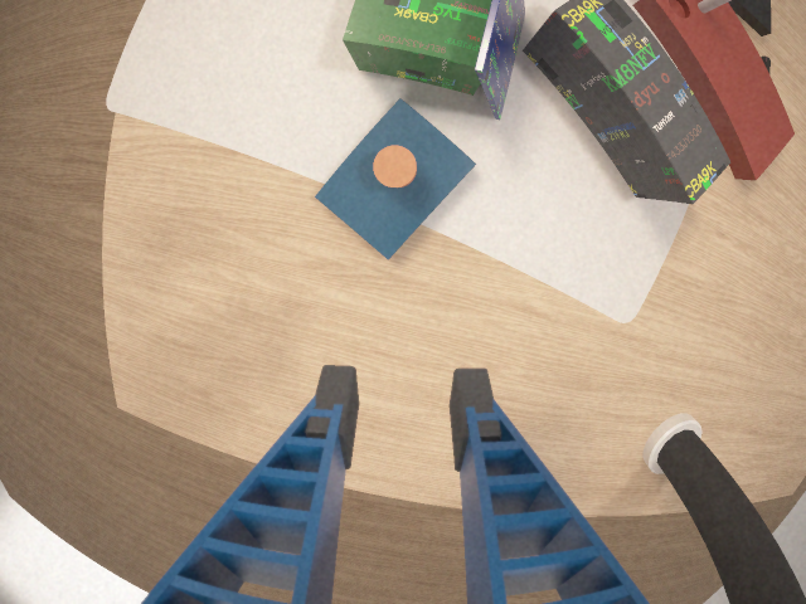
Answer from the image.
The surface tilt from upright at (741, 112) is 90 deg.
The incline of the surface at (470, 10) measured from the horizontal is 0 deg.
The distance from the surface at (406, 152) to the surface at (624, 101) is 6.5 inches.
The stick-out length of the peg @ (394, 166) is 1.4 inches.
